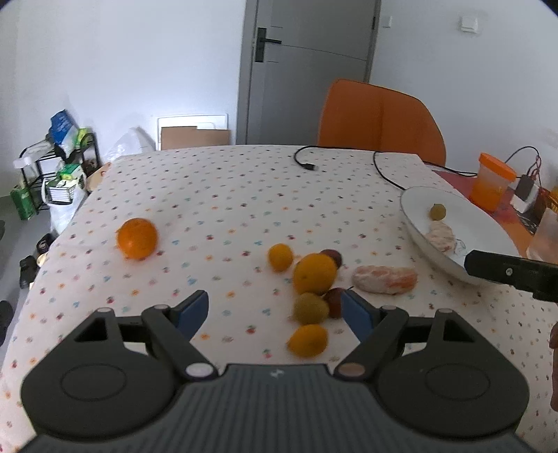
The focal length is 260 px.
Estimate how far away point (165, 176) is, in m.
0.378
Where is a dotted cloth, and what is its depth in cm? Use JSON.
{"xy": [218, 205], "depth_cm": 32.4}
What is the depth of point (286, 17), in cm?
117.5
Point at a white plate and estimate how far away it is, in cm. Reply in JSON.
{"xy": [475, 230], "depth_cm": 32.3}
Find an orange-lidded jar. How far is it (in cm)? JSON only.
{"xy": [495, 176], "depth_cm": 39.2}
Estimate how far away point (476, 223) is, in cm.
32.8
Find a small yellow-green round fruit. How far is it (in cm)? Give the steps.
Position in the image: (310, 308)
Edges: (293, 308), (328, 308)
Span in pixels = 328 - 293 = 35 px
True span ~ 2.7 cm
Distance from the camera = focal length * true span / span in pixels = 260 * 2.7 / 35 = 20.1 cm
